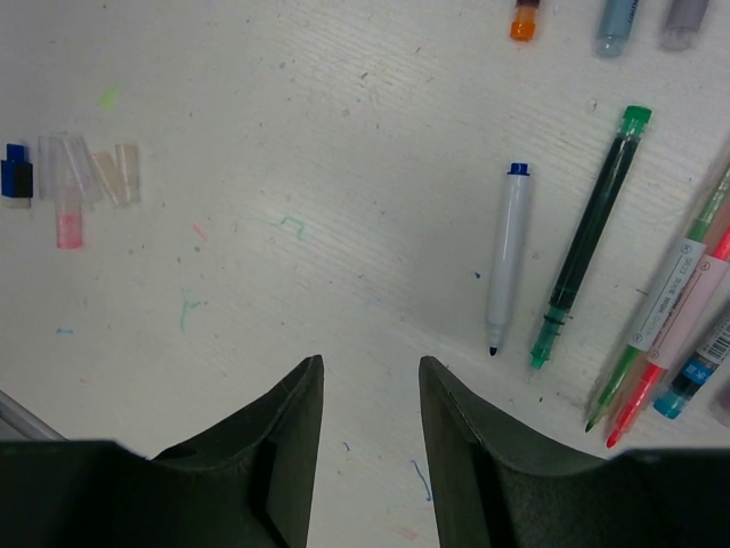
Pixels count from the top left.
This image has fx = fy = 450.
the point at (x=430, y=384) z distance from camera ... 12.0 cm
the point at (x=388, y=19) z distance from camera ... 20.1 cm
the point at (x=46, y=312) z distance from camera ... 30.9 cm
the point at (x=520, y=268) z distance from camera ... 20.2 cm
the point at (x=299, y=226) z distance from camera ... 23.4 cm
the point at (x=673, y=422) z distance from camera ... 19.3 cm
